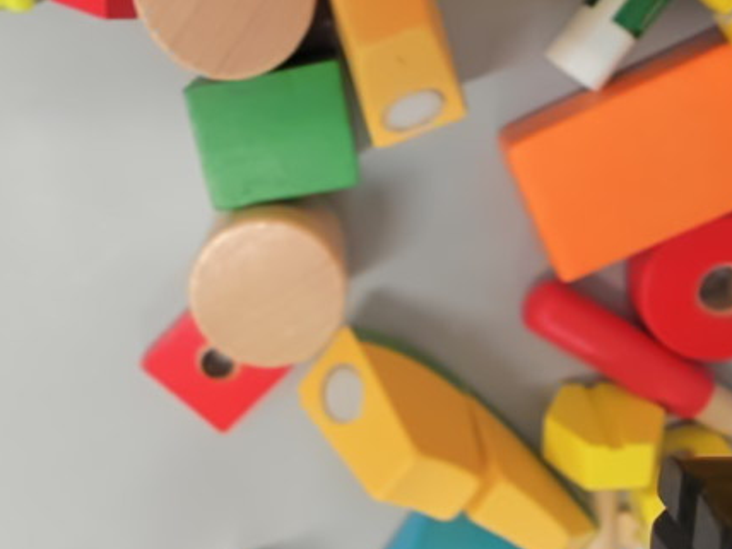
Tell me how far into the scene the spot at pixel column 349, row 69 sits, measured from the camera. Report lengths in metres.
Its depth is about 0.242m.
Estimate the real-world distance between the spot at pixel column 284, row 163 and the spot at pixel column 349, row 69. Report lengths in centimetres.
The distance is about 3.6cm.
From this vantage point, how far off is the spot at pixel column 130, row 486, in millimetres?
Roughly 295mm.
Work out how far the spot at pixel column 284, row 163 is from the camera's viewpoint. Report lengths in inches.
Looks like 9.0in.
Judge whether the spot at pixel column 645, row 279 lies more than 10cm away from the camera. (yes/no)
Yes
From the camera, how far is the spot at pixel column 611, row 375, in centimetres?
27.0cm or so.
